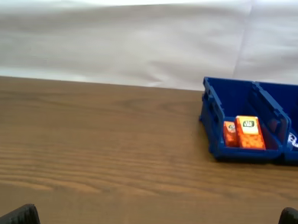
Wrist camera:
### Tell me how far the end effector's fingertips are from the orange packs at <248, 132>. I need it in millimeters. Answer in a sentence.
The gap between the jaw tips and the orange packs at <248, 132> is about 328 millimeters.

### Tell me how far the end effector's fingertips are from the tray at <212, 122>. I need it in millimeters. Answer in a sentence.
The gap between the jaw tips and the tray at <212, 122> is about 319 millimeters.

